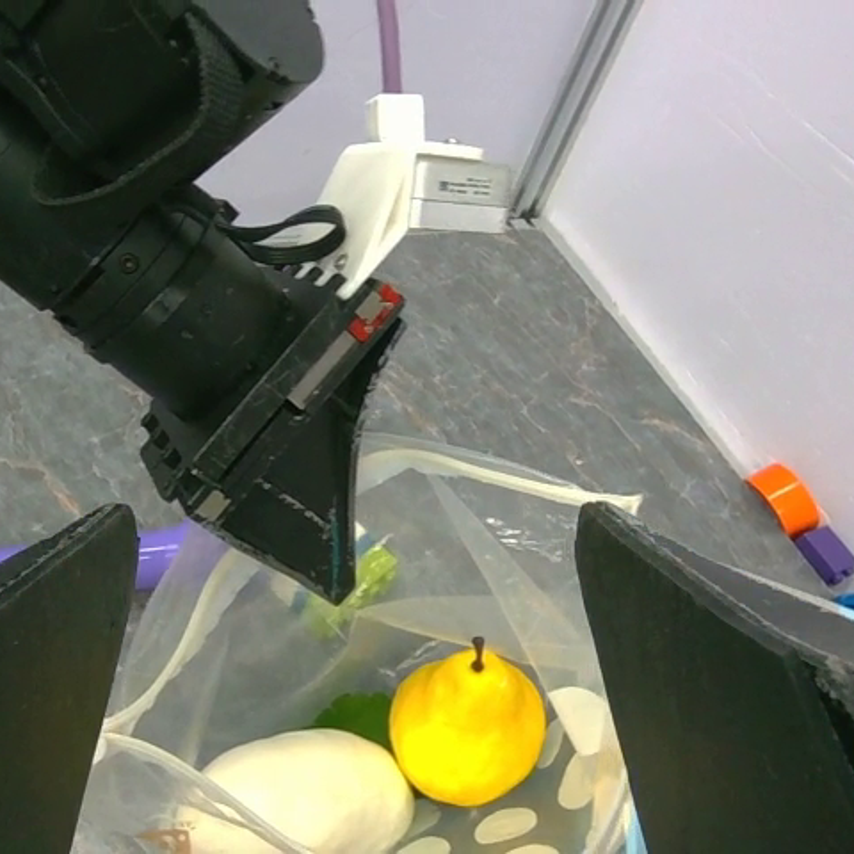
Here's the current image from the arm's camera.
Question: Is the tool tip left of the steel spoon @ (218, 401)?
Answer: Not in this picture.

Question: At which pixel can you see a yellow fruit, and how far away, in centimetres?
Answer: (470, 721), 35.9 cm

Question: whats the distance to the white egg from the gripper fingers
In centimetres, please. Number only.
Answer: 22.1

Question: Checking: how far is the scale from my camera right now in centimetres? Number only.
Answer: No scale visible.

